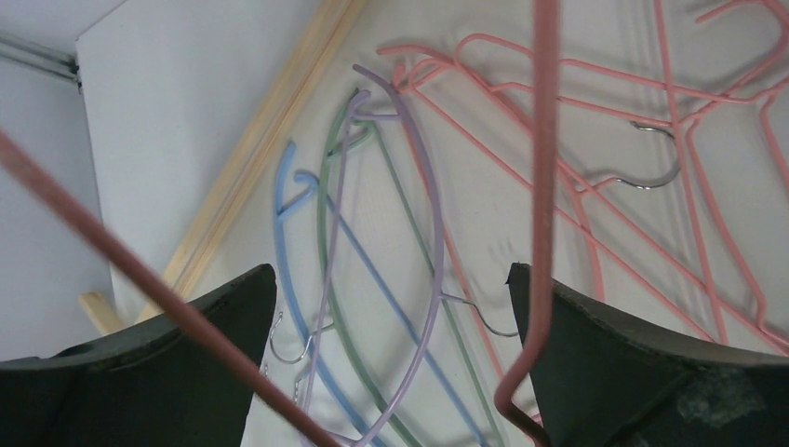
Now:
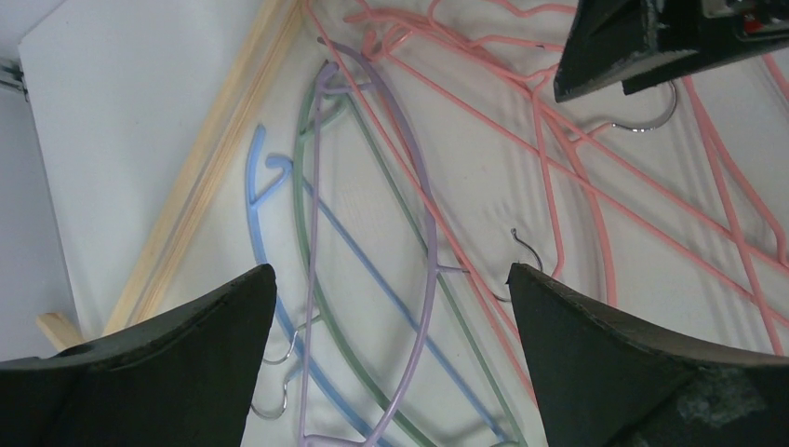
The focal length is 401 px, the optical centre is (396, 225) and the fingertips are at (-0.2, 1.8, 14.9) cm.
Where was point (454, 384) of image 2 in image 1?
[449, 399]
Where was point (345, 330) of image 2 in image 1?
[354, 338]
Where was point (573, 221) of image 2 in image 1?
[571, 266]
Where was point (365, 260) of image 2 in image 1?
[377, 277]
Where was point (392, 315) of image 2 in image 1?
[396, 329]
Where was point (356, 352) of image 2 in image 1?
[362, 358]
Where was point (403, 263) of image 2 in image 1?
[411, 284]
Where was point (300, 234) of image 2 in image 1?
[320, 247]
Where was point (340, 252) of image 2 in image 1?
[353, 268]
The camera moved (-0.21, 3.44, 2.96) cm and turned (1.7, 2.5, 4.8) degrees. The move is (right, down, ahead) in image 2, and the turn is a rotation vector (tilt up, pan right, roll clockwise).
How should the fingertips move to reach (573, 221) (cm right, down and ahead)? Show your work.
In image 1: (571, 266)
Lens distortion: small
Corrected for the turn = (571, 266) rotated by (-1.7, -2.5, -4.8) degrees = (554, 263)
Parallax in y = 263 − 221 = 42 px
Pixels from centre = 263 − 225 = 38 px
Depth = (focal length × move down − pixels from centre × move ahead) / parallax = (401 × 3.44 − 38 × 2.96) / 42 = (1379.44 − 112.48) / 42 = 1266.96 / 42 = 30.2 cm
Right of the camera = (x − centre x) × depth / focal length = (573 − 396) × 30.2 / 401 = 13.3 cm
Down from the camera = (y − centre y) × depth / focal length = (221 − 225) × 30.2 / 401 = -0.3 cm
Offset = (right, down, depth) − fingertips = (13.3, -0.3, 30.2) − (-0.2, 1.8, 14.9) = (13.5, -2.1, 15.3) cm
Between the fingers? no
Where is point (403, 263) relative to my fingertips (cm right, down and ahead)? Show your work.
In image 1: (411, 284)
Lens distortion: small
Corrected for the turn = (411, 284) rotated by (-1.7, -2.5, -4.8) degrees = (399, 295)
Parallax in y = 295 − 263 = 32 px
Pixels from centre = 295 − 225 = 70 px
Depth = (focal length × move down − pixels from centre × move ahead) / parallax = (401 × 3.44 − 70 × 2.96) / 32 = (1379.44 − 207.2) / 32 = 1172.24 / 32 = 36.6 cm
Right of the camera = (x − centre x) × depth / focal length = (403 − 396) × 36.6 / 401 = 0.6 cm
Down from the camera = (y − centre y) × depth / focal length = (263 − 225) × 36.6 / 401 = 3.5 cm
Offset = (right, down, depth) − fingertips = (0.6, 3.5, 36.6) − (-0.2, 1.8, 14.9) = (0.8, 1.7, 21.7) cm
Between the fingers? no
